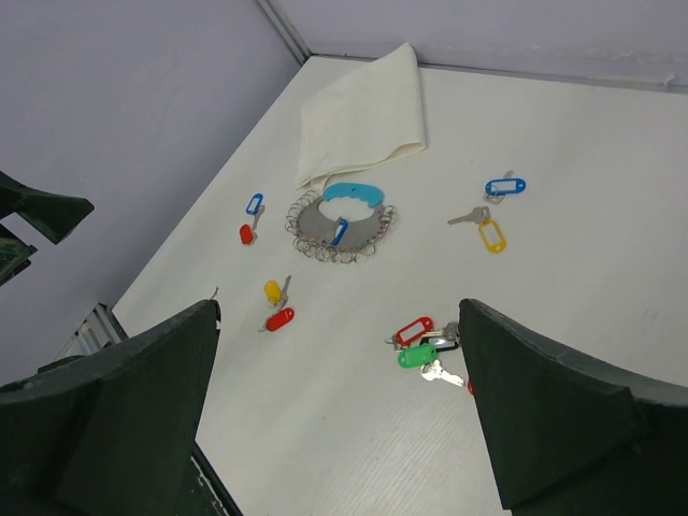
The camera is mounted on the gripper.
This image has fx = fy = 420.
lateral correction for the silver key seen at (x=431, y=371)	right
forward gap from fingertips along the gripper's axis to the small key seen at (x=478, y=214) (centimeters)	30.2
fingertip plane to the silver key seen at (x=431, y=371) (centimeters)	11.8
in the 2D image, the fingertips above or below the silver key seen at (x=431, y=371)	above
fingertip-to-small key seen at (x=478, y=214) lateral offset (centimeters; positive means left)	-17.6
